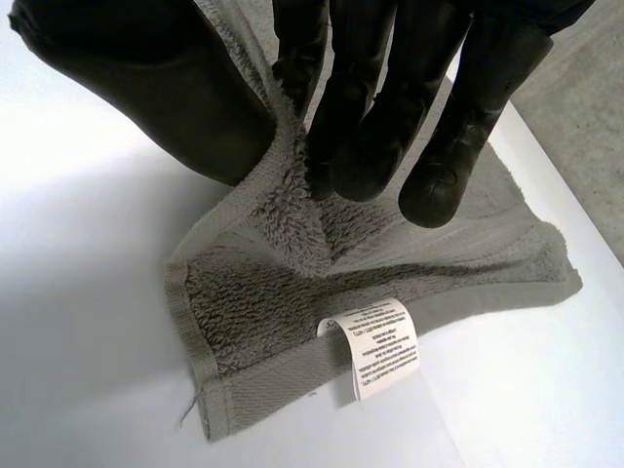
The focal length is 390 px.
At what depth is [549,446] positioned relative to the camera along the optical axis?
0.227m

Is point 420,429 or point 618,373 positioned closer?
point 420,429

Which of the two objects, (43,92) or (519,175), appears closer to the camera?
(43,92)

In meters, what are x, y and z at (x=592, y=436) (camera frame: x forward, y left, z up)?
(0.260, -0.193, -0.140)

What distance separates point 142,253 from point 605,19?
0.709 meters

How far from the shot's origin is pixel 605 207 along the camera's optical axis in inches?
22.54

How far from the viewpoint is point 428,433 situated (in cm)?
18.1

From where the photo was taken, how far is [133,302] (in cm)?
14.8

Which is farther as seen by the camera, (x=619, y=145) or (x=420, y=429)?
(x=619, y=145)

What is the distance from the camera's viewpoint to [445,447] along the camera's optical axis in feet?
0.596

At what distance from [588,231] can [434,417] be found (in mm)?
504

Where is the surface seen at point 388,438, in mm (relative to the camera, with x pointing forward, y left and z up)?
(169, -36, -92)

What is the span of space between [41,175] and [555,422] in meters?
0.316

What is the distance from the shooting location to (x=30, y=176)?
0.154 m

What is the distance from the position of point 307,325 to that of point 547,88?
2.098ft

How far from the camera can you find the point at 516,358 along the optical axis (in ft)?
0.824

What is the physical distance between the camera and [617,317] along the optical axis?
41.8 centimetres
